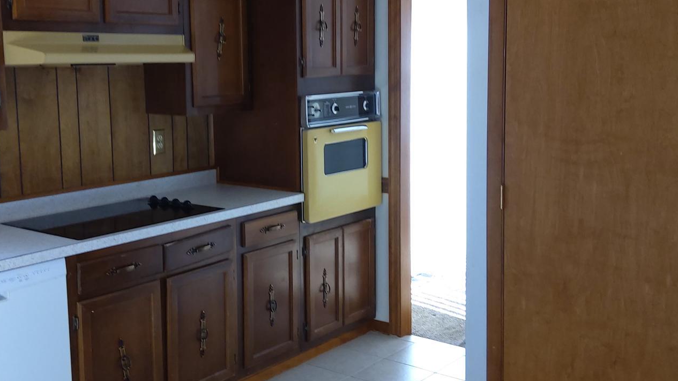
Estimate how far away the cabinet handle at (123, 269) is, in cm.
326.0
